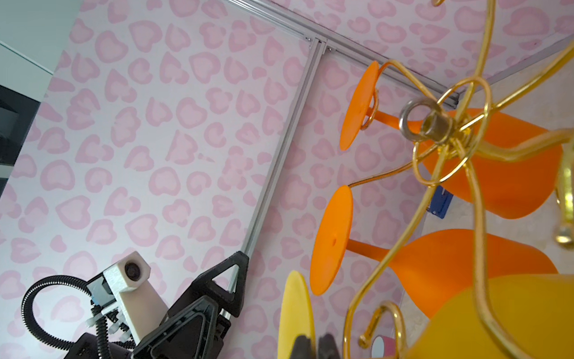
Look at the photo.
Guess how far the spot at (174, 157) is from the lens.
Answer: about 757 mm
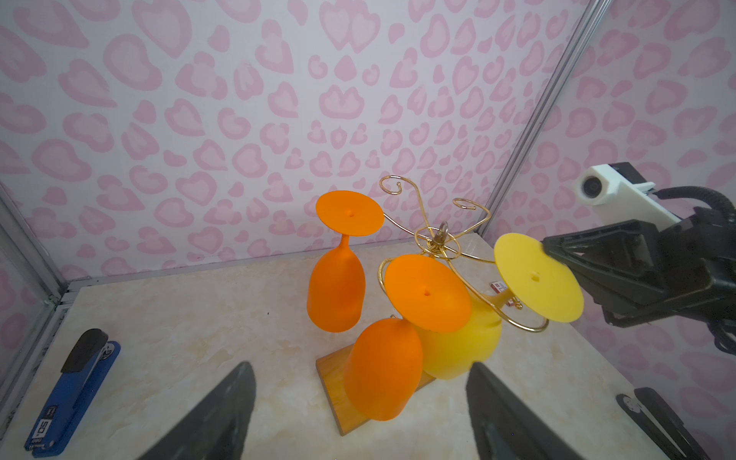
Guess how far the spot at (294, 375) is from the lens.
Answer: about 476 mm
